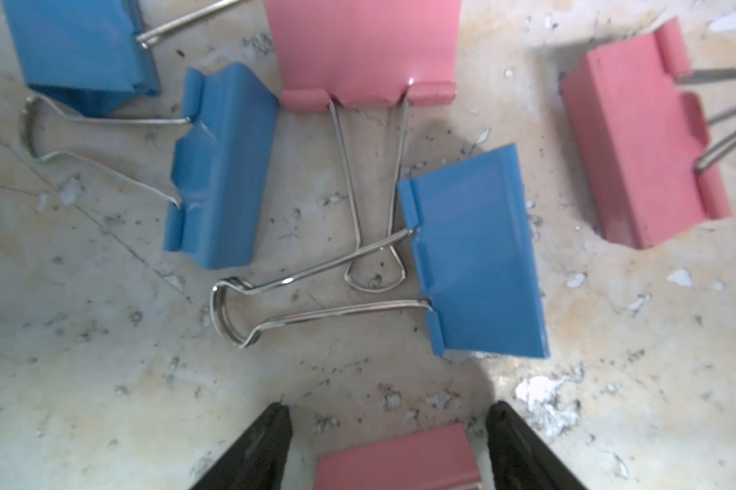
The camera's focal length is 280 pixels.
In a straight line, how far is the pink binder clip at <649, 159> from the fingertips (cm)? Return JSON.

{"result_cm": 10.2}

